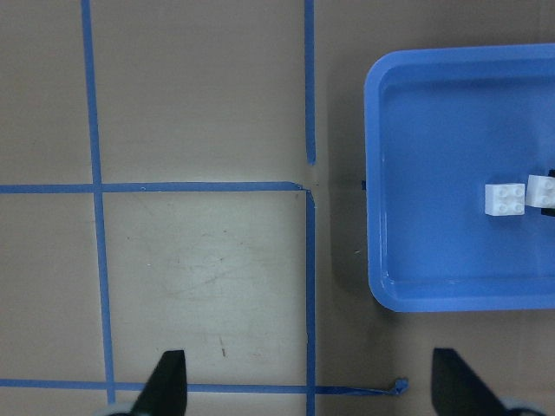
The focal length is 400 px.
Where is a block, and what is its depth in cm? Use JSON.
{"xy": [504, 197], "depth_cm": 41.3}
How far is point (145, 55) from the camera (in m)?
0.436
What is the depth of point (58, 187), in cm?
45.8
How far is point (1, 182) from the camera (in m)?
0.461
